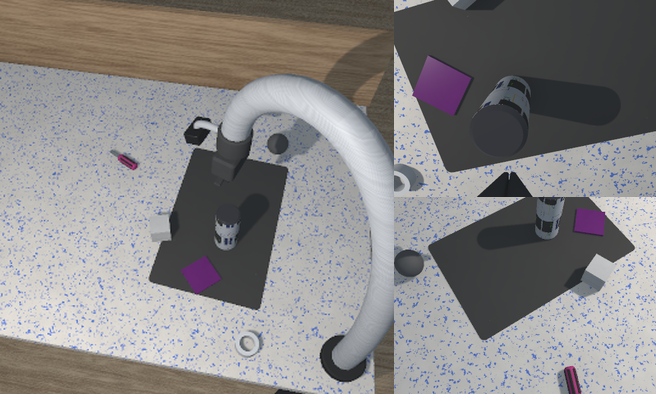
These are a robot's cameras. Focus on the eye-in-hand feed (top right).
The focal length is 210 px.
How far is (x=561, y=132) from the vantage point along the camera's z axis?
1.093 ft

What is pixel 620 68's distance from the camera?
0.981 feet

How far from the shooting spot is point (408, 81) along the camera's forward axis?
0.320 metres

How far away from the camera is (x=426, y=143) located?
13.84 inches

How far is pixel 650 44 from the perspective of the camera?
0.288 metres

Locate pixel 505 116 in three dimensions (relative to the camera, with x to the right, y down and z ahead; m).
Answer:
(-0.017, 0.015, 0.184)

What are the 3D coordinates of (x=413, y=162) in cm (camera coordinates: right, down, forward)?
(-18.8, 10.8, 36.3)

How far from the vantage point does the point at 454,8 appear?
0.286 meters

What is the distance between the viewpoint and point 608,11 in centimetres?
27.7

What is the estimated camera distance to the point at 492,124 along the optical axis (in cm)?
18.7

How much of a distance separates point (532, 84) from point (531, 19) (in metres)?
0.090

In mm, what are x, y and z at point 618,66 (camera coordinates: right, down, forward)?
(132, -44, 299)

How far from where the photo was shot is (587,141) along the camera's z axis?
0.336 m
